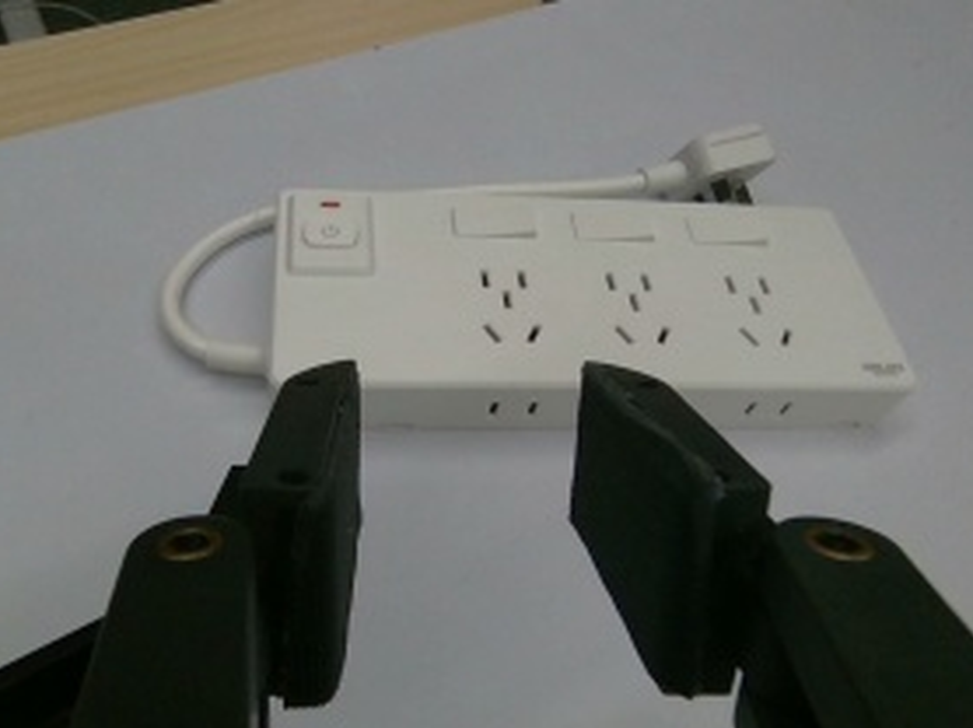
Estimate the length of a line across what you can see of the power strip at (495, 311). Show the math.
Physical size ≈ 20.8 cm
Opposite edges: (279, 306), (884, 320)
Apparent size = √((884 - 279)² + (320 - 306)²) = 605 px
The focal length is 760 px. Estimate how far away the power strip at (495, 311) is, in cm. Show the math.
Depth = focal length × physical size / apparent size = 760 × 20.8 / 605 = 26.1 cm
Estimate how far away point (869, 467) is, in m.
0.252
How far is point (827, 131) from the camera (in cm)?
36.4
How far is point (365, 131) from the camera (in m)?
0.330
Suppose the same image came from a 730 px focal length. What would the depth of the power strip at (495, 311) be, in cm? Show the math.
Depth = focal length × physical size / apparent size = 730 × 20.8 / 605 = 25.1 cm
